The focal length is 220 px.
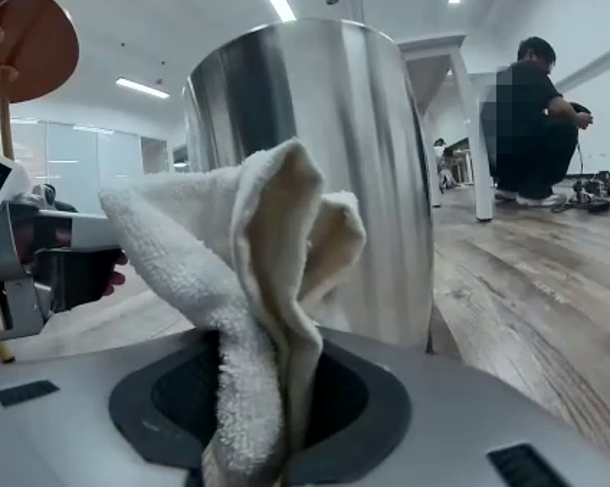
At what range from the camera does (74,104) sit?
7.278ft

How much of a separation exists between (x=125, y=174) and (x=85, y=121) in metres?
1.462

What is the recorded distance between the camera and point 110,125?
3.081 meters

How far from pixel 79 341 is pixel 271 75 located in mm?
459

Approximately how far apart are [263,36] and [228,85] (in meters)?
0.039

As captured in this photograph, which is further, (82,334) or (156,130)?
(156,130)

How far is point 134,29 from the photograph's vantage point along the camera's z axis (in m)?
1.926

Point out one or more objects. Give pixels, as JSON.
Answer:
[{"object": "white cloth", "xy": [243, 279]}, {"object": "person", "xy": [537, 121]}]

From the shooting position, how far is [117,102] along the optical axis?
3131 mm

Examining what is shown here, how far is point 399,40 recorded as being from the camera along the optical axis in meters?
0.642

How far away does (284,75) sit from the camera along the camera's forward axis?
107mm

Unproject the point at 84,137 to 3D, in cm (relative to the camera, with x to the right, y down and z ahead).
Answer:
(-427.0, -203.0, 257.6)

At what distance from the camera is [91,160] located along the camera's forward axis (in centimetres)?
279.3

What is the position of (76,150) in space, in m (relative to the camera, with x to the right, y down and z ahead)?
(-4.266, -1.701, 2.476)

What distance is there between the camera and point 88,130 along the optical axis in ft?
8.668

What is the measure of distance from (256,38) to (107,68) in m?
5.538

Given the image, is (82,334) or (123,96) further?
(123,96)

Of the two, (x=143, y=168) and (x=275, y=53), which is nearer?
(x=275, y=53)
